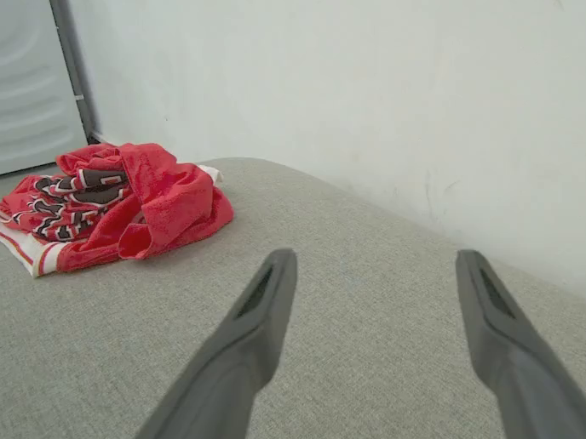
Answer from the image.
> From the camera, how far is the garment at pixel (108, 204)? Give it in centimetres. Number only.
39.1
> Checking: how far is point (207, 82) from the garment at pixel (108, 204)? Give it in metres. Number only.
0.623
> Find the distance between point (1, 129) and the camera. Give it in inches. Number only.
59.5
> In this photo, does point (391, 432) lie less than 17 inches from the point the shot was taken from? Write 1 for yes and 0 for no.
1
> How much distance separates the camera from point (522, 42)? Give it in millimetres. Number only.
389
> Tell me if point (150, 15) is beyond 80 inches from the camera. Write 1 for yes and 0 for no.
0
